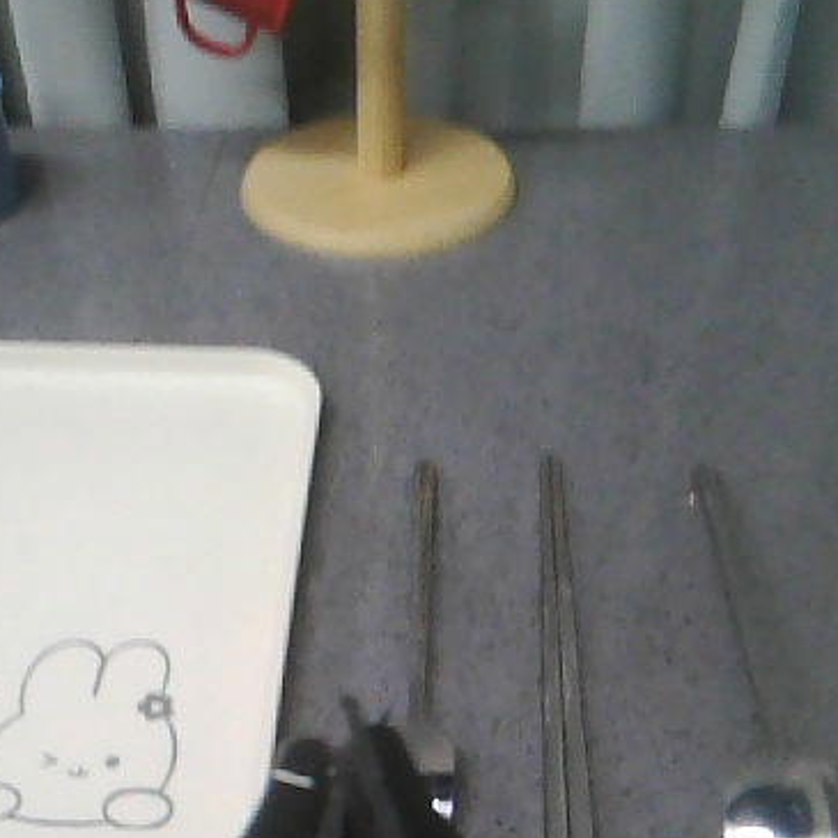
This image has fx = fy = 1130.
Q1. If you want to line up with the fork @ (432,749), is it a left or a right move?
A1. right

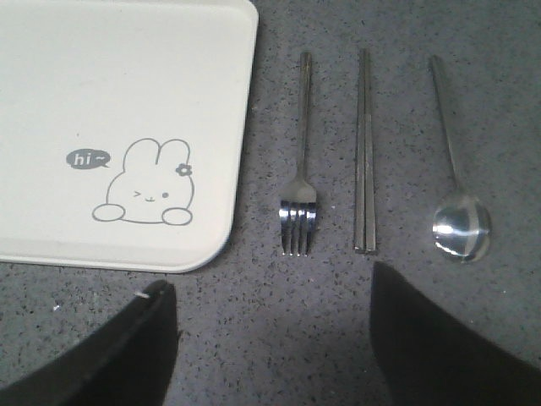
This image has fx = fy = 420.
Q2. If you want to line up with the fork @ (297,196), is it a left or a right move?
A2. right

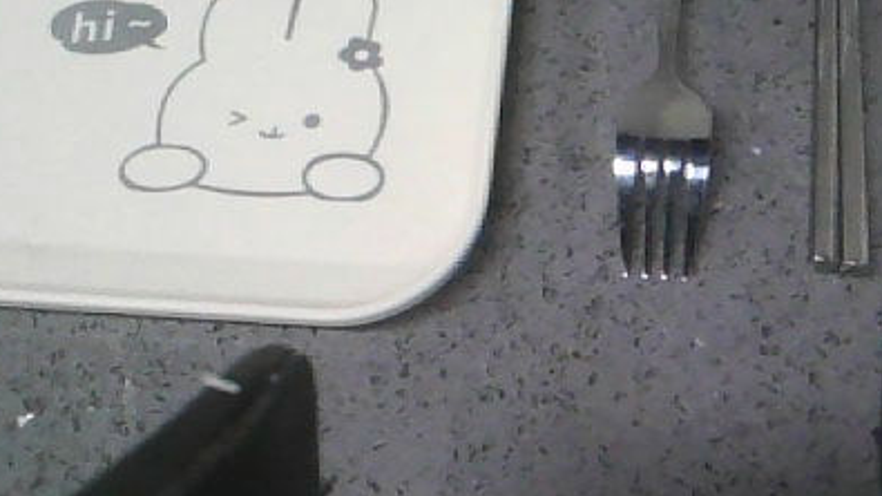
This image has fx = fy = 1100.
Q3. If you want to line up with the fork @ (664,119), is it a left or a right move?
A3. right

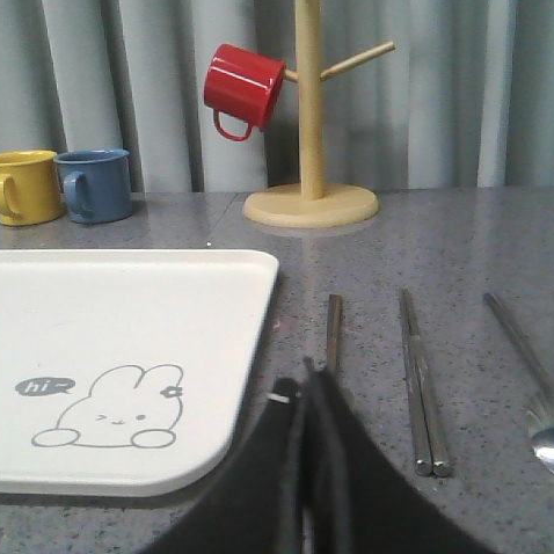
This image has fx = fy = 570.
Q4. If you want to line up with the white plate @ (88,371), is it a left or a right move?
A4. left

